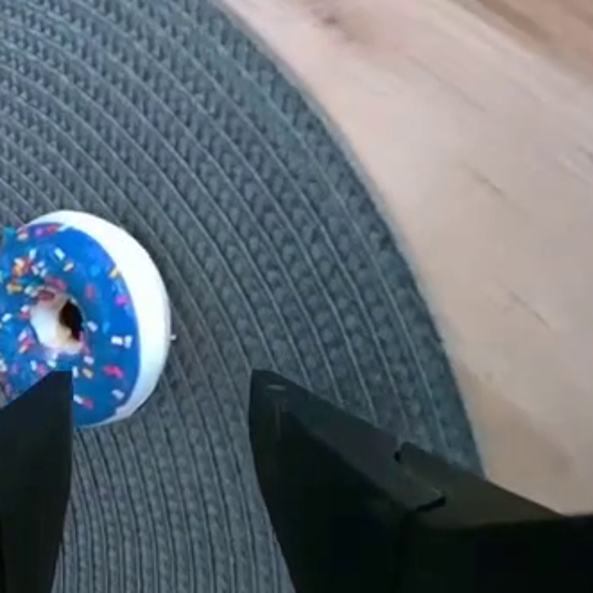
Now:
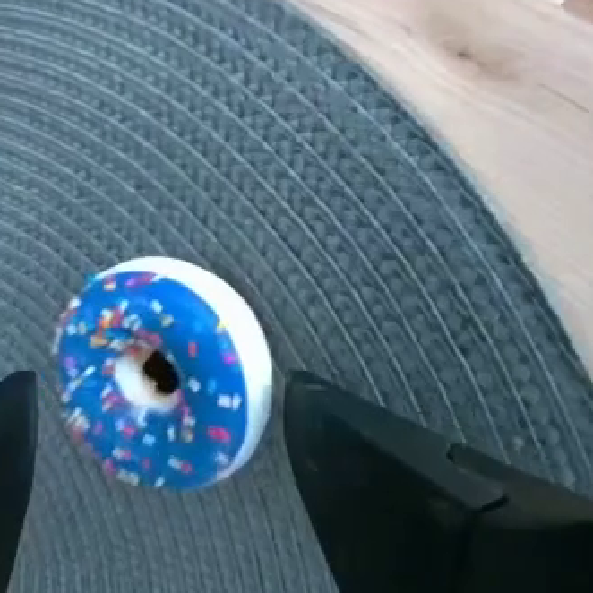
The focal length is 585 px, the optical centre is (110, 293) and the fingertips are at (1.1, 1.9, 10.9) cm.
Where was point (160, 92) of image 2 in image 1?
[77, 57]
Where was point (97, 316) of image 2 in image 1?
[11, 264]
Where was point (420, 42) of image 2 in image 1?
[294, 8]
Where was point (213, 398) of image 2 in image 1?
[108, 336]
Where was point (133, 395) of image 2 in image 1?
[47, 339]
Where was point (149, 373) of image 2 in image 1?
[65, 321]
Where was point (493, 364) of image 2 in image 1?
[355, 307]
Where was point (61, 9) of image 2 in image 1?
out of view
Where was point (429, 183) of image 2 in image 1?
[301, 140]
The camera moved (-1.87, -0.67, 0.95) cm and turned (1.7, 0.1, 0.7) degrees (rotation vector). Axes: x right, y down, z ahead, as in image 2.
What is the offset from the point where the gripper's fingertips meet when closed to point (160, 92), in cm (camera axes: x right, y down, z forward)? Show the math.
Same point in image 1: (77, 57)
Lens distortion: small
Without the rotation = (77, 57) rotated by (-1.7, -0.1, -0.7) degrees = (74, 77)
Parallax in x = 74 - 160 = -86 px
Pixels from centre = 74 - 110 = -36 px
Depth = (focal length × move right - pixels from centre × move ahead) / parallax = (585 × (-1.87) - (-36) × 0.95) / (-86) = (-1093.95 - (-34.2)) / (-86) = -1059.75 / (-86) = 12.3 cm
Right of the camera = (x - centre x) × depth / focal length = (160 - 110) × 12.3 / 585 = 1.1 cm
Down from the camera = (y - centre y) × depth / focal length = (92 - 293) × 12.3 / 585 = -4.2 cm
From the fingertips = (right, down, depth) - fingertips = (1.1, -4.2, 12.3) - (1.1, 1.9, 10.9) = (0.0, -6.1, 1.4) cm
Between the fingers? no
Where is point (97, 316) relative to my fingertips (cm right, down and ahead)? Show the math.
Same point in image 1: (11, 264)
Lens distortion: small
Without the rotation = (11, 264) rotated by (-1.7, -0.1, -0.7) degrees = (10, 283)
Parallax in x = 10 - 97 = -87 px
Pixels from centre = 10 - 110 = -100 px
Depth = (focal length × move right - pixels from centre × move ahead) / parallax = (585 × (-1.87) - (-100) × 0.95) / (-87) = (-1093.95 - (-95)) / (-87) = -998.95 / (-87) = 11.5 cm
Right of the camera = (x - centre x) × depth / focal length = (97 - 110) × 11.5 / 585 = -0.3 cm
Down from the camera = (y - centre y) × depth / focal length = (316 - 293) × 11.5 / 585 = 0.5 cm
From the fingertips = (right, down, depth) - fingertips = (-0.3, 0.5, 11.5) - (1.1, 1.9, 10.9) = (-1.4, -1.4, 0.6) cm
Between the fingers? maybe
